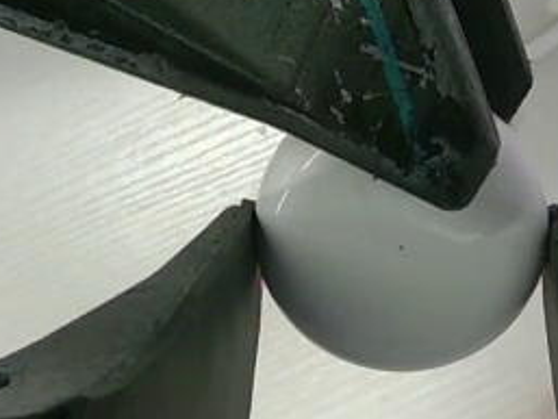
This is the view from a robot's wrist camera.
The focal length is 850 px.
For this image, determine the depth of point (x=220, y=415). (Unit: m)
0.107 m.
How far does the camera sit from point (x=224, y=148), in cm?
30.4 cm.
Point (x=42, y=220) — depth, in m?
0.323 m.
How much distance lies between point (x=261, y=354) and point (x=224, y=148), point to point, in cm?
7.2 cm.
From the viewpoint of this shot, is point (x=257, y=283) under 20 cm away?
Yes.
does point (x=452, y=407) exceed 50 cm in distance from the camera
No.
